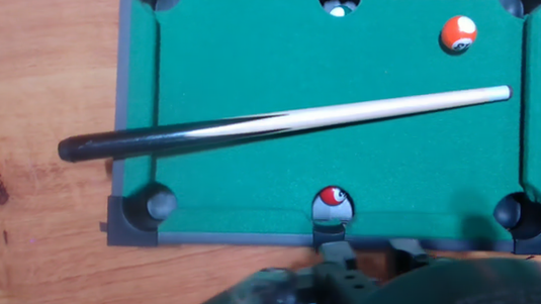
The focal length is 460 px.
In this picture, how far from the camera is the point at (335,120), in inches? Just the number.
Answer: 13.9
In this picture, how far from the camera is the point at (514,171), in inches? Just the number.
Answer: 14.2
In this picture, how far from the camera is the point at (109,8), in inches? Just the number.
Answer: 17.2
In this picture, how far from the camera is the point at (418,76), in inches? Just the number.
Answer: 14.4
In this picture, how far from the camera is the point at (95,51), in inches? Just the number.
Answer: 17.2
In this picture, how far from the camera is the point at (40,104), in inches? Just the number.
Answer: 17.3
